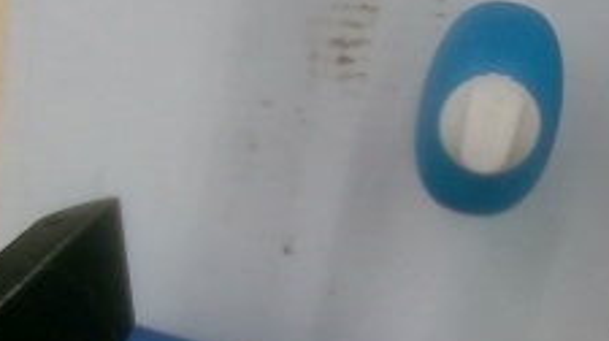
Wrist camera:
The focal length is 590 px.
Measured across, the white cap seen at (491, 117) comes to 3 cm.
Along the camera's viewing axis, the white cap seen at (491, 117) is 19 cm out.
